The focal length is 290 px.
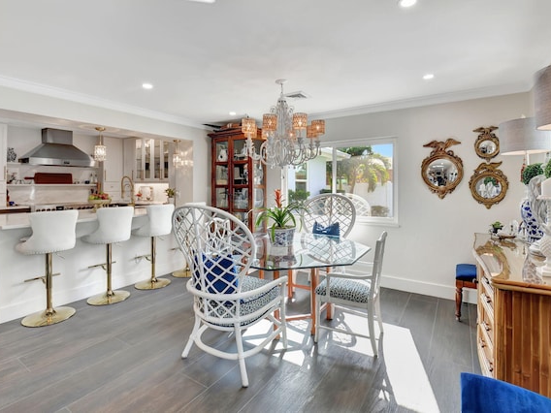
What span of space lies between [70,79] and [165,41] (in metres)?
1.50

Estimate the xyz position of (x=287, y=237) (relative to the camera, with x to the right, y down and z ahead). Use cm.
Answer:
(12, 30, 289)

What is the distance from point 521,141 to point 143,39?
300cm

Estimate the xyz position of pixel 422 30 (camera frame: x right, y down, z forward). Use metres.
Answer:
(1.06, -1.26, 2.09)

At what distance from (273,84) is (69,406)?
3163 millimetres

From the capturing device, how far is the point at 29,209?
5.93 m

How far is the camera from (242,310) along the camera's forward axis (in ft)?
7.02

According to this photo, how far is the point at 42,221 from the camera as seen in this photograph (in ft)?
9.45

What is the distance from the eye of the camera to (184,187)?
5.36 meters

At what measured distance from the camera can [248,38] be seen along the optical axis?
7.37 feet

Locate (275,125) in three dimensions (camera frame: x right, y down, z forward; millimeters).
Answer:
(6, -809, 2948)

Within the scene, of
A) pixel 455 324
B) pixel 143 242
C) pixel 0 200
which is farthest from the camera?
pixel 0 200

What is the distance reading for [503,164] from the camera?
3.27 metres

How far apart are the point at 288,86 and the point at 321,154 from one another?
5.00ft

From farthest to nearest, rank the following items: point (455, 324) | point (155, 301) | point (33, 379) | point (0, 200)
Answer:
point (0, 200) → point (155, 301) → point (455, 324) → point (33, 379)

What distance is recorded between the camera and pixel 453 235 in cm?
357

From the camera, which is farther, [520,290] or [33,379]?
[33,379]

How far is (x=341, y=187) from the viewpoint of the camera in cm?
445

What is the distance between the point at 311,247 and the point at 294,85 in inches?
70.4

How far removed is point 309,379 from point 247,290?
2.59 feet

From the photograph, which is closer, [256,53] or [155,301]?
[256,53]

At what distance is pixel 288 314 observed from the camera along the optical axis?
3187 mm

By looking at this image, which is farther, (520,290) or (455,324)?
(455,324)
